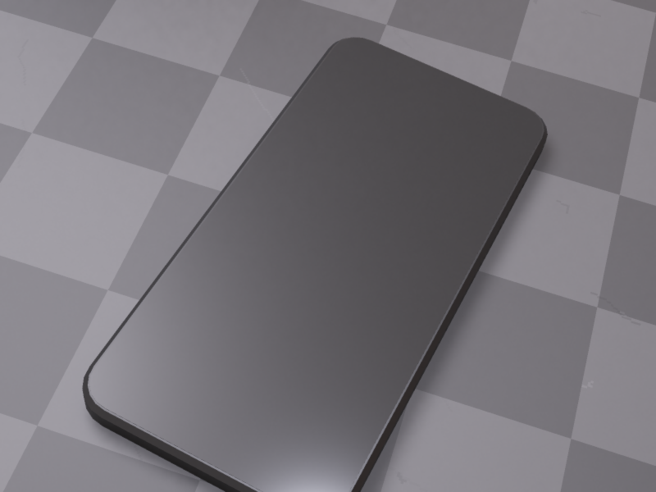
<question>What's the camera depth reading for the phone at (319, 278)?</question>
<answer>12.4 in</answer>
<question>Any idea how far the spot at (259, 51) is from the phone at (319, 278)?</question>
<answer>3.8 in</answer>
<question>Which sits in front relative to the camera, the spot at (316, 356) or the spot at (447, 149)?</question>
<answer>the spot at (316, 356)</answer>
